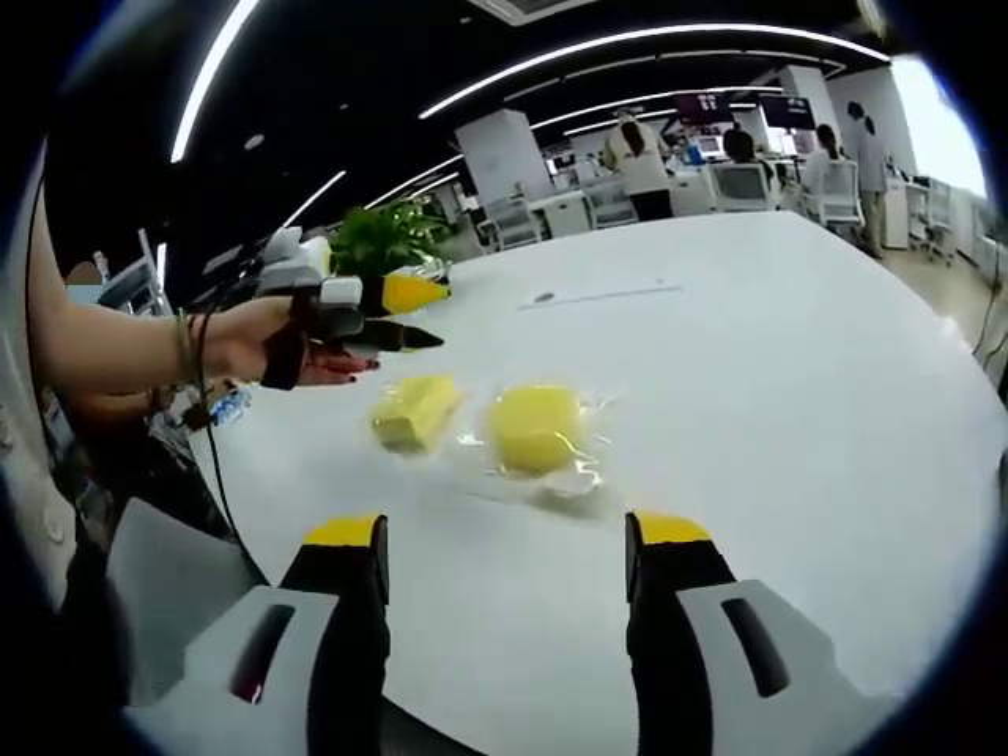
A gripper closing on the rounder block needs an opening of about 78 millimeters.
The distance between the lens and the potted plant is 739 millimeters.
